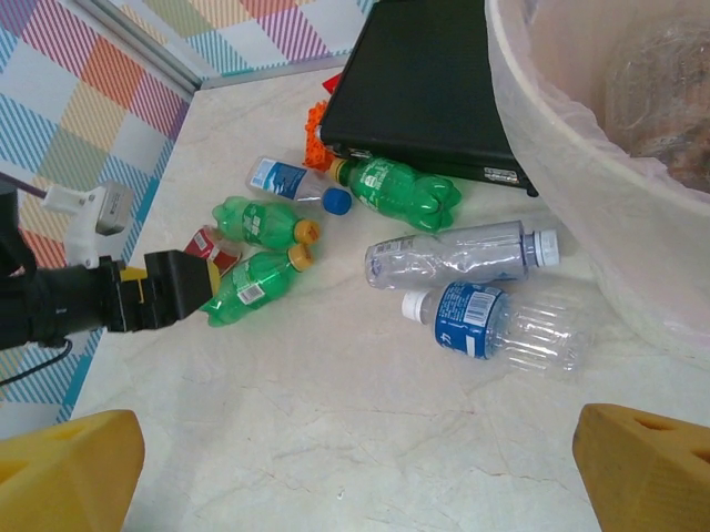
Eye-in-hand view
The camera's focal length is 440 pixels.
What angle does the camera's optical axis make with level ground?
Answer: 55 deg
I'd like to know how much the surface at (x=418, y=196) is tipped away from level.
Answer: 19 deg
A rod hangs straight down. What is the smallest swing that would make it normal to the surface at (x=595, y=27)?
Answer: 86 deg
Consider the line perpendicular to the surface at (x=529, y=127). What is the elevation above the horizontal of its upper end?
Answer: 15 deg
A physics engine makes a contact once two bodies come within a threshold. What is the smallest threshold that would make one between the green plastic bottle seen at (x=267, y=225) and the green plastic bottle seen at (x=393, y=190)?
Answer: 5.3 centimeters
